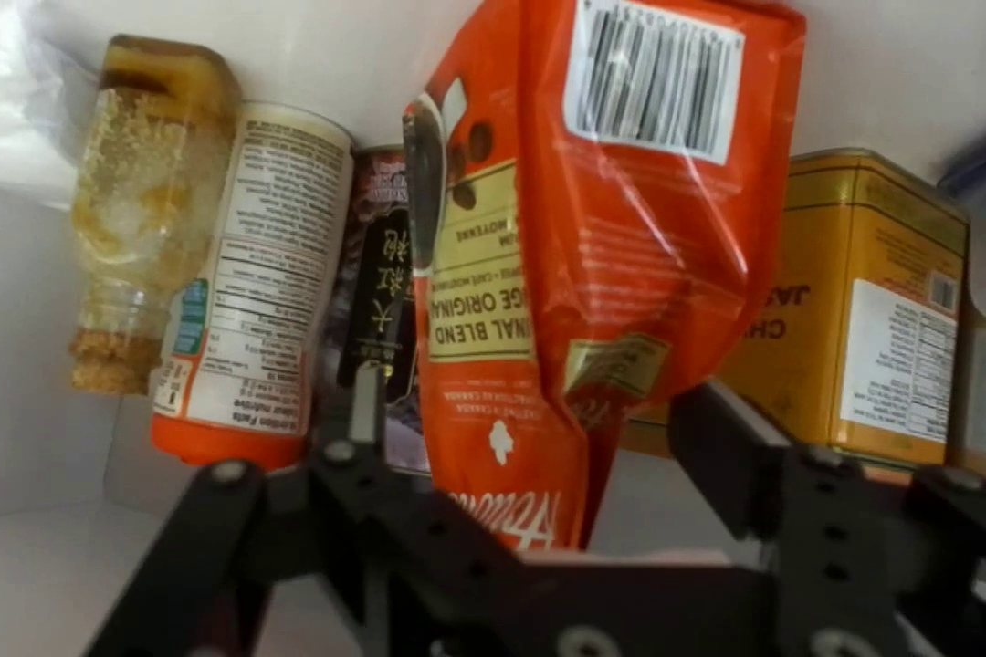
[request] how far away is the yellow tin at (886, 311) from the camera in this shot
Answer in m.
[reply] 0.218
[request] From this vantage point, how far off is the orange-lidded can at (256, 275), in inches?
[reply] 10.1
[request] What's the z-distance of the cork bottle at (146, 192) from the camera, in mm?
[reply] 223
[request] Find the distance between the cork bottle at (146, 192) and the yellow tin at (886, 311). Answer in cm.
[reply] 24.6
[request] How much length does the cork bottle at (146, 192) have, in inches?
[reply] 4.7
